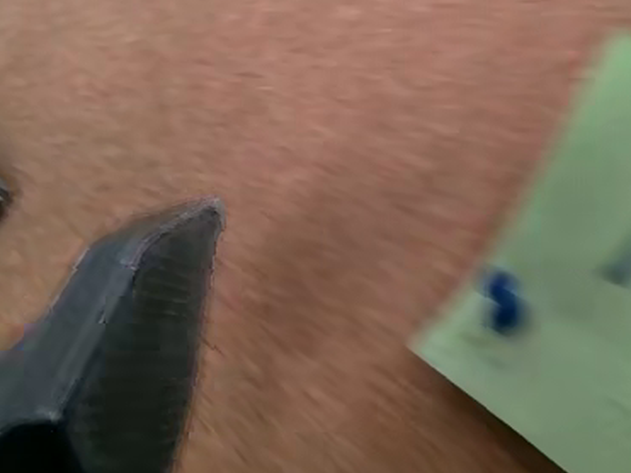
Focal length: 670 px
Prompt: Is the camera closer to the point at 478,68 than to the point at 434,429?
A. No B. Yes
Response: A

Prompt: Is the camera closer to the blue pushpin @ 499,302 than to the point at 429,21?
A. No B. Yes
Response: B

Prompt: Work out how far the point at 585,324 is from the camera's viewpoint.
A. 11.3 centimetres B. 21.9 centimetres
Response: A

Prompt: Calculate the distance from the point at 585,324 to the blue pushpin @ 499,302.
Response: 1.5 centimetres

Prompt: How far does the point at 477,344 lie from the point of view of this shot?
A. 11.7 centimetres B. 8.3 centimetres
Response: A

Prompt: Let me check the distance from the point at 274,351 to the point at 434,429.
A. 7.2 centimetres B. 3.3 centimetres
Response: B

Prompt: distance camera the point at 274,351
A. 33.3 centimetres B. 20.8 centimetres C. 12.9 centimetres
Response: C

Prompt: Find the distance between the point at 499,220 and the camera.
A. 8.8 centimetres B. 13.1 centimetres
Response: B

